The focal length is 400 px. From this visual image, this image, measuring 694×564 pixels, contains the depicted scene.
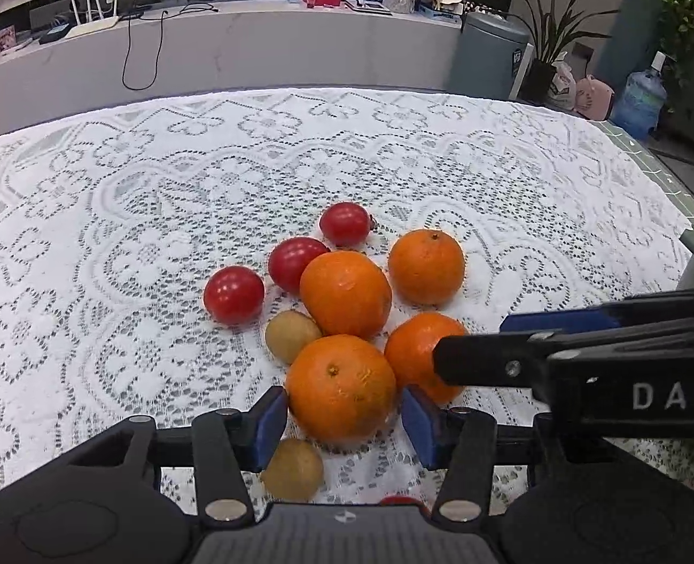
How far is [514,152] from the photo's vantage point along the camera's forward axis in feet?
1.26

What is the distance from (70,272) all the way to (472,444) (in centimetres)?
25.0

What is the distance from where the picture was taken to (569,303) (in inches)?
9.92

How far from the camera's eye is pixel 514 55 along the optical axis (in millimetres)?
1196

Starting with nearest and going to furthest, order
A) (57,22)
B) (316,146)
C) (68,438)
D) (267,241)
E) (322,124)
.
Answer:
(68,438) < (267,241) < (316,146) < (322,124) < (57,22)

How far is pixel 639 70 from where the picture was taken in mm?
1796

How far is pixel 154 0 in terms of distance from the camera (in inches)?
44.96

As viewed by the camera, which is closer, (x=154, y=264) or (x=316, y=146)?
(x=154, y=264)

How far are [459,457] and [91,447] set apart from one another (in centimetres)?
8.4

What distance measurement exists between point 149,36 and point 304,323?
4.536 feet

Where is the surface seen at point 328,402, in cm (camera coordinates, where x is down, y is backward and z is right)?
(4.3, -13.9, -0.7)

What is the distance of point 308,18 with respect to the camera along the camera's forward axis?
1.18 m

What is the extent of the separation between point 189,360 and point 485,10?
1.90 metres

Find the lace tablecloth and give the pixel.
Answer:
(76, 263)

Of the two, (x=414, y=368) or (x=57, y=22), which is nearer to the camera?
(x=414, y=368)

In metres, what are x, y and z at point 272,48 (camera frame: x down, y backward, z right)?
(-0.837, -1.237, -0.264)

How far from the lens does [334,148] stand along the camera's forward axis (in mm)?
335

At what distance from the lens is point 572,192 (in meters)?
0.36
